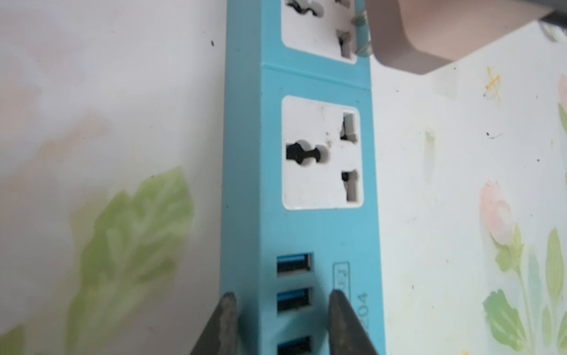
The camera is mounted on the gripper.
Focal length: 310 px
1. Find the distance between the pinkish-beige USB wall adapter at (405, 8) and the camera.
83 mm.
2. Checking: how far is the long light-blue plastic power strip at (314, 82) from my camera right now?
105 mm.
3. The spot at (451, 297) or the spot at (241, 299), farther from camera?
The spot at (451, 297).
4. How far is the spot at (96, 336) from me, looking through this camera?
99 mm.
5. The spot at (393, 231) — depth?
165 mm.
6. Would you say the spot at (277, 23) sits under 80 mm away from the camera?
No.
7. Verify: the spot at (450, 306) has smaller depth from the camera than the spot at (207, 97).
No.
